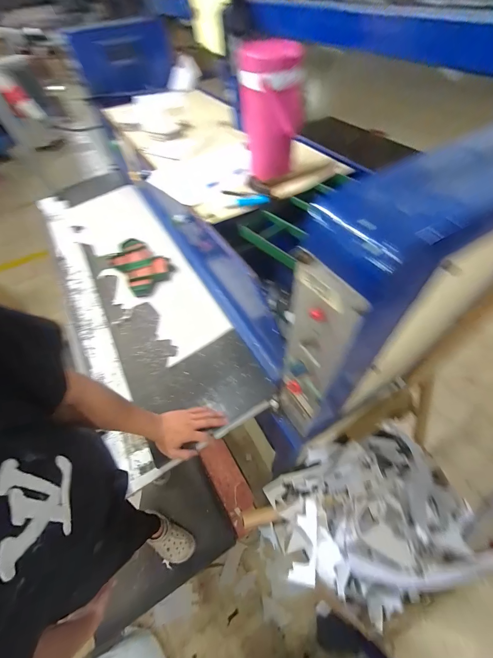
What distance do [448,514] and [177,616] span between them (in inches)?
49.30

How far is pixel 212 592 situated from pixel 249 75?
6.257 ft

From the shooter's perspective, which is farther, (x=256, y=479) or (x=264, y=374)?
(x=256, y=479)

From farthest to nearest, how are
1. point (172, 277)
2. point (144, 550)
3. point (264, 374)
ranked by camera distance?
point (144, 550), point (172, 277), point (264, 374)

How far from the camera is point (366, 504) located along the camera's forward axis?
1.010 metres

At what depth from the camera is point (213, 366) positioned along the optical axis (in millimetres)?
757

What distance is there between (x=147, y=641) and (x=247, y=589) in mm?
458

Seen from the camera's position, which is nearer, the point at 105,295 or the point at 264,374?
the point at 264,374

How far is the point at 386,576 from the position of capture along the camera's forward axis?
875mm

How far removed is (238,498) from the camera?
1322mm

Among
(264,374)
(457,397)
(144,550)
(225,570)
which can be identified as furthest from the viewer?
(457,397)

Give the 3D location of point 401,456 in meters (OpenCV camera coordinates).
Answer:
(0.623, 0.512, 1.066)

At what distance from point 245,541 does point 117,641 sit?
63.4 centimetres

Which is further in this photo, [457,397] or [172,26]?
[457,397]

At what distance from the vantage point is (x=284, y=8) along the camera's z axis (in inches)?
28.16

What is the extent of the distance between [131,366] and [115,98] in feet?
4.888

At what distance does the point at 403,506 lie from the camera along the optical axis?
3.342 feet

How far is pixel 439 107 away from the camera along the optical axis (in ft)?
1.878

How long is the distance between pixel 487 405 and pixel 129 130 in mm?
2589

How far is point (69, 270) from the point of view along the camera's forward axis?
44.63 inches

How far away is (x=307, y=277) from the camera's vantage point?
0.309 meters

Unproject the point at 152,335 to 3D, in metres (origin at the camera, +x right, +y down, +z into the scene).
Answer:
(-0.295, 0.020, 0.835)

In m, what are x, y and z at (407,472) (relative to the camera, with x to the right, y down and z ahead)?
(0.633, 0.566, 1.047)
